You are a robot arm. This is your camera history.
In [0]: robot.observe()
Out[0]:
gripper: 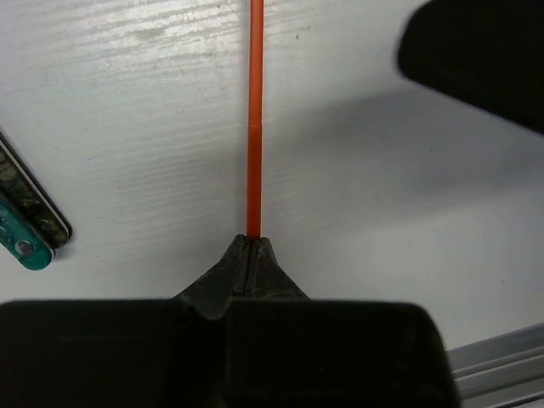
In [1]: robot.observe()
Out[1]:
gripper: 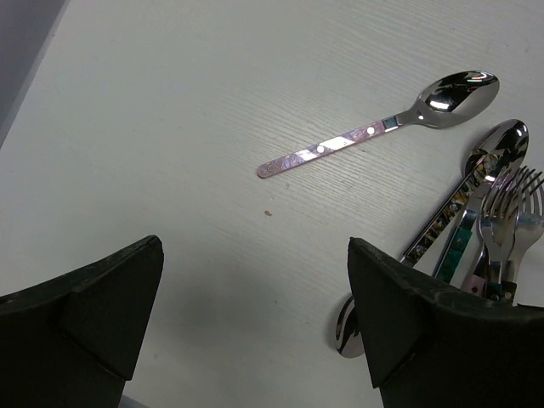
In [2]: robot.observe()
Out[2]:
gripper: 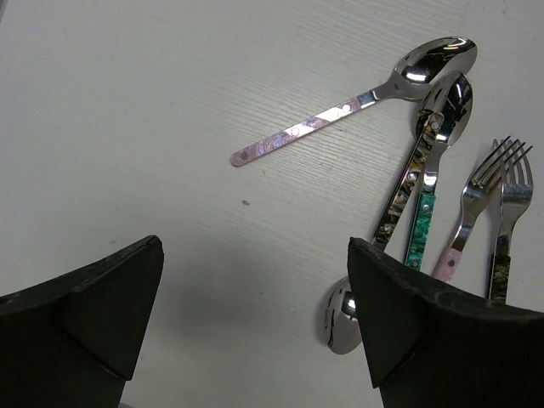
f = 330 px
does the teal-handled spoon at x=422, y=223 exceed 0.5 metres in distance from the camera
no

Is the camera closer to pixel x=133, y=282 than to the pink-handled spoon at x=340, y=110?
yes

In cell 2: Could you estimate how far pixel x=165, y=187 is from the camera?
0.286 metres

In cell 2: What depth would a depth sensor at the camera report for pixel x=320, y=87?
0.281 metres

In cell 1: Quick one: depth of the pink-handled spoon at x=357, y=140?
0.290 metres

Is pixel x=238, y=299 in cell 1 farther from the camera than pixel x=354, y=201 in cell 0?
yes

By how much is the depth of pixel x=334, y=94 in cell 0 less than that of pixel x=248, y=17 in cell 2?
0.127 metres

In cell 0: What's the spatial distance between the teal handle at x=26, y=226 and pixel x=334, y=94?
0.143 metres

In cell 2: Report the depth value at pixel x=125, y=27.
0.281 metres

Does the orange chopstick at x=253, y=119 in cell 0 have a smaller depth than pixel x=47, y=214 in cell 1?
yes

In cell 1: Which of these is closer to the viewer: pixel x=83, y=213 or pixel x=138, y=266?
pixel x=138, y=266

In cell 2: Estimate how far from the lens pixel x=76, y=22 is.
0.281 metres

